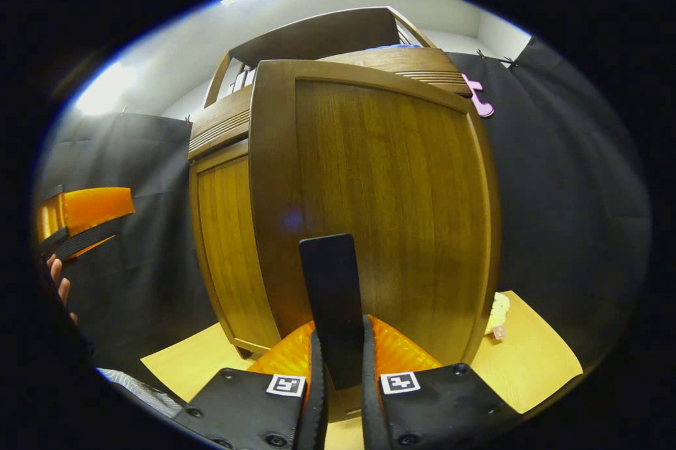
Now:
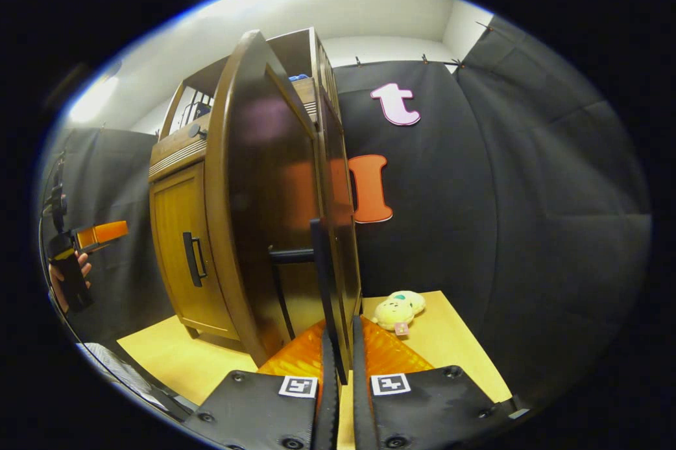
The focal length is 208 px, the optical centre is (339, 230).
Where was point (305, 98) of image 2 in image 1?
[429, 69]
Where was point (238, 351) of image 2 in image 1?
hidden
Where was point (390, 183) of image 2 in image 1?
hidden
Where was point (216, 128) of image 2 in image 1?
moved
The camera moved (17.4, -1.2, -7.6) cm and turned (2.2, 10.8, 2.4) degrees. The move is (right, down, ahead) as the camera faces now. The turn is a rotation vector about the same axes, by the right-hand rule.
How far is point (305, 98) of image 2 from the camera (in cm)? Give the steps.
Same point in image 1: (429, 69)
Lens distortion: too large to triangulate
Depth by eye ≈ 35.3 cm
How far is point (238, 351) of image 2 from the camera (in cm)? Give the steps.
Same point in image 1: hidden, so can't triangulate
Depth by eye ≈ 45.6 cm
